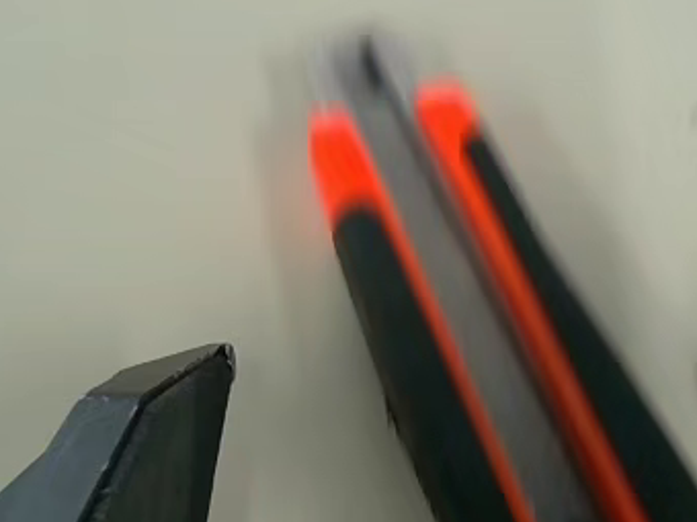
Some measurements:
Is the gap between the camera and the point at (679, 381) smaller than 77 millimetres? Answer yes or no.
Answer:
No
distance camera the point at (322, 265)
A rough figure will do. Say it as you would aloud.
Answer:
One hundred twenty-six millimetres
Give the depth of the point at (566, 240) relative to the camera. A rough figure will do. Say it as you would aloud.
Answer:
One hundred twenty-nine millimetres
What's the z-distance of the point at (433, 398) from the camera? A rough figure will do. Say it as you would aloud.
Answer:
One hundred seven millimetres
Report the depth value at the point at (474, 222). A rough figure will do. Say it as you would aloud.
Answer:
One hundred twenty-two millimetres
